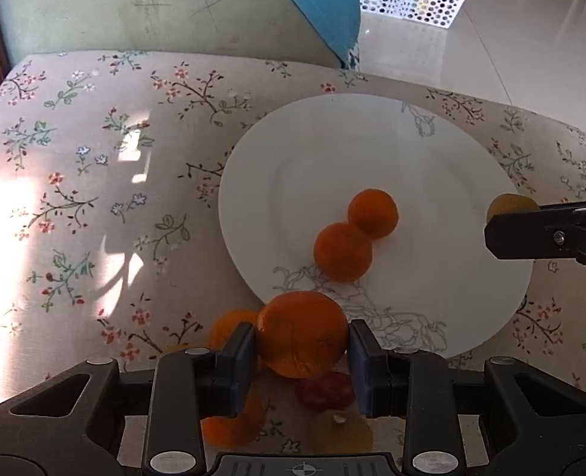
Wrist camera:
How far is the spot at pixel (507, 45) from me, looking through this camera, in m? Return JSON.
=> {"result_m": 1.188}
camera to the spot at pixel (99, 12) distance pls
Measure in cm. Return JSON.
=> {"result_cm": 31.7}
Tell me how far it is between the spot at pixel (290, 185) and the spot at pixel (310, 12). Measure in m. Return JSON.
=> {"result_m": 0.148}
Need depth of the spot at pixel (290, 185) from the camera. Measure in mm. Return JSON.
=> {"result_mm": 282}
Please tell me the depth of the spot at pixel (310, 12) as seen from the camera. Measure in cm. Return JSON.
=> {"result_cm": 31.8}
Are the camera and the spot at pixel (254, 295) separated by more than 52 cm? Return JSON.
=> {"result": false}
